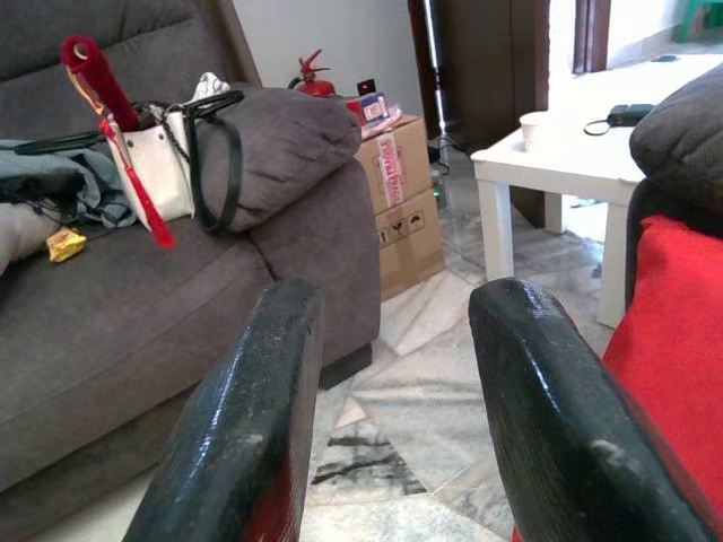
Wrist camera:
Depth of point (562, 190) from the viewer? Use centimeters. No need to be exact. 86 cm.
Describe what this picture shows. Two dark gripper fingers reach into a room with a grey sofa, a bag, cardboard boxes, a white table and a marble-patterned floor.
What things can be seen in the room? Sofa, bag, cardboard boxes, fire extinguisher, white table, cup, red cloth
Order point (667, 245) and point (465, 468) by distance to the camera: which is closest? Point (667, 245).
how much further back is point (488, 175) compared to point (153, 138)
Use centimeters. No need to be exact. 22 cm.
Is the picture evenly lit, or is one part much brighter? Much brighter at the upper right
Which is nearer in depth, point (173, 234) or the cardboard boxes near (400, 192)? Point (173, 234).
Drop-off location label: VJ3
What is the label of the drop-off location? VJ3
